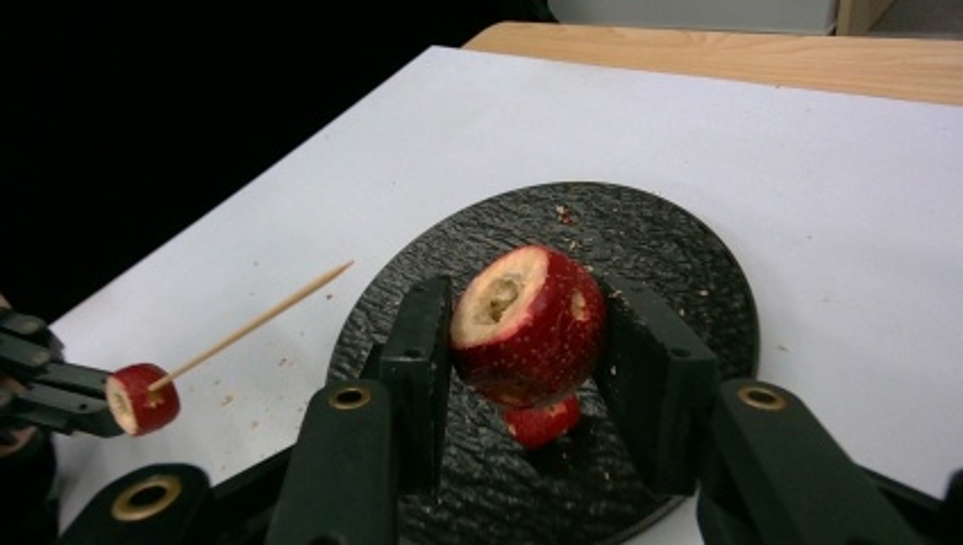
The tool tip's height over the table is 124 mm.
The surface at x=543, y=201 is 20 mm above the table.
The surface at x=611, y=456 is 15 mm above the table.
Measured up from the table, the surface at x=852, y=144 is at 0 mm.
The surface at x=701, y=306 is 18 mm above the table.
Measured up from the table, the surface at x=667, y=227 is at 20 mm.
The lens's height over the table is 207 mm.
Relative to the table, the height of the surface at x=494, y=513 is 18 mm.
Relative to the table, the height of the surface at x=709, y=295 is 19 mm.
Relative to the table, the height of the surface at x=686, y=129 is 0 mm.
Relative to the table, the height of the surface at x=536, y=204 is 19 mm.
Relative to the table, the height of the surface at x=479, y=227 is 19 mm.
